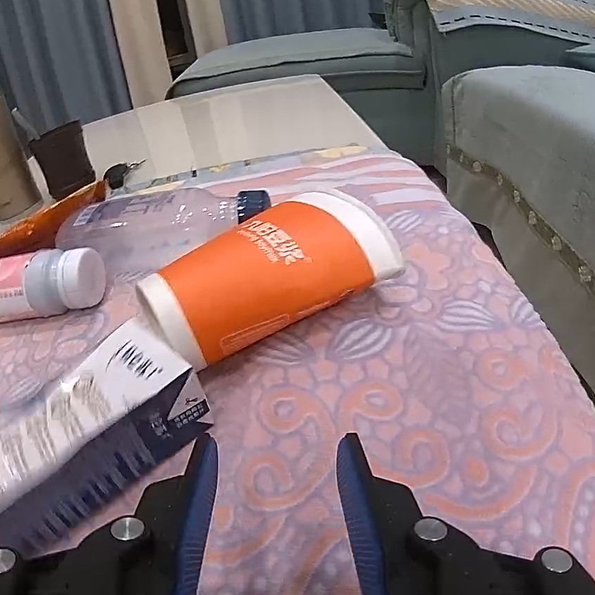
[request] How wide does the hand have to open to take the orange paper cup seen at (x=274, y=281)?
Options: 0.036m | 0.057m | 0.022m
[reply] 0.057m
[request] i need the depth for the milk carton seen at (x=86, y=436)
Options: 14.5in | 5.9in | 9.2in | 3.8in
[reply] 5.9in
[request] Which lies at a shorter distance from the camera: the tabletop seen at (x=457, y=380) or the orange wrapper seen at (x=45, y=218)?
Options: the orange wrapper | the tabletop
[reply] the tabletop
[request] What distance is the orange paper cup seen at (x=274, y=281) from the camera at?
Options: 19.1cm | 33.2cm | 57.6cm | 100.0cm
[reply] 19.1cm
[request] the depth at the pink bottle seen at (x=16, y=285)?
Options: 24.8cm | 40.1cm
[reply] 24.8cm
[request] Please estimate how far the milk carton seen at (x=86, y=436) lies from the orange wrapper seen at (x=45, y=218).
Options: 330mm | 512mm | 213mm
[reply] 213mm
